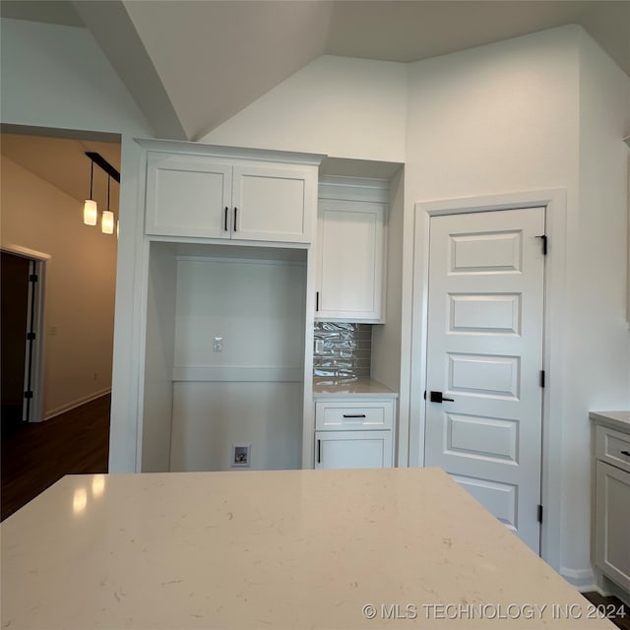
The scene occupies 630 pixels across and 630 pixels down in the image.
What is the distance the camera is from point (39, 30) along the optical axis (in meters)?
1.87

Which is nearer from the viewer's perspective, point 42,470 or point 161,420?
point 161,420

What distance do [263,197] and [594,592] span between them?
2.78 metres

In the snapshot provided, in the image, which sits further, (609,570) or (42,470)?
(42,470)

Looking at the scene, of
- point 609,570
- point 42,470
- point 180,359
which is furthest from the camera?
point 42,470

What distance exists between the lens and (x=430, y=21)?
1901 mm

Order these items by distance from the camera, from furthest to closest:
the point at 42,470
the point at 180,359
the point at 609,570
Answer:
1. the point at 42,470
2. the point at 180,359
3. the point at 609,570

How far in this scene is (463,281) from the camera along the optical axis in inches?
80.5

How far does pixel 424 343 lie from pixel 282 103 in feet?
5.53

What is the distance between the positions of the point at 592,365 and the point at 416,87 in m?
1.93

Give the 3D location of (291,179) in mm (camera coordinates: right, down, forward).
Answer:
(-137, -799, 2057)

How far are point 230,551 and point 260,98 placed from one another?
2248 mm

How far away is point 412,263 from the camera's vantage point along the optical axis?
215 cm

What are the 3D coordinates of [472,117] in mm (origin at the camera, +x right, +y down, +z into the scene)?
(938, -1171, 2066)

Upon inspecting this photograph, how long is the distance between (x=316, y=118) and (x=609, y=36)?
1.61m

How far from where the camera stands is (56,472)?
3.00 meters

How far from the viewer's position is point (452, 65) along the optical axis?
6.93 ft

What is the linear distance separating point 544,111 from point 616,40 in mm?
462

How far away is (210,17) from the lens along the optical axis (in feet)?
4.48

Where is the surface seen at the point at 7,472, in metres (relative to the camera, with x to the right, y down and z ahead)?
(-2.61, 1.33, 2.96)

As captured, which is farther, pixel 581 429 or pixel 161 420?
pixel 161 420

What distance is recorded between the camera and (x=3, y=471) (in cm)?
297

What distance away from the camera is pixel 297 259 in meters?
2.51
